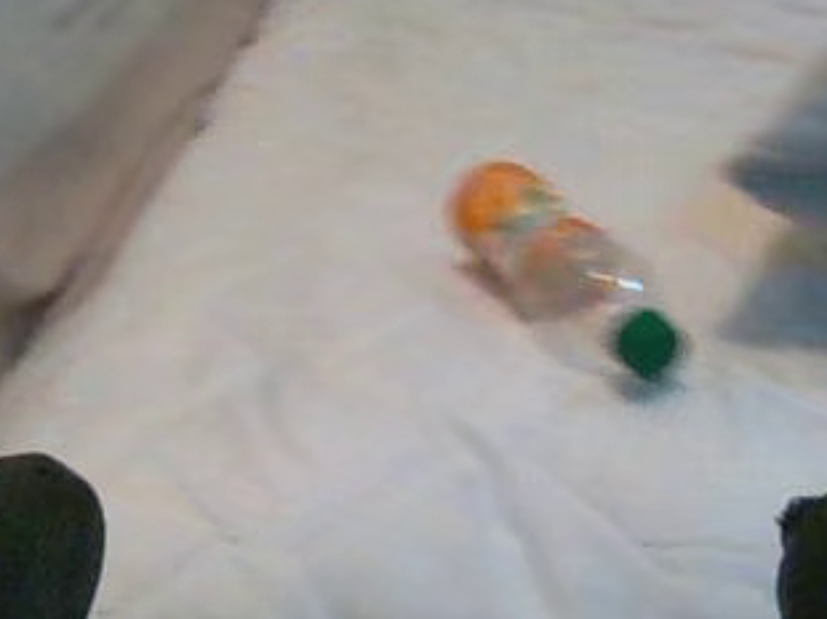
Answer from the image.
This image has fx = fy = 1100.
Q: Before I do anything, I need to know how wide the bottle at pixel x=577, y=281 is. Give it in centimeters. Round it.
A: ~6 cm
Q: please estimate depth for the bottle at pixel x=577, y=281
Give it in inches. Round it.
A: ~21 in
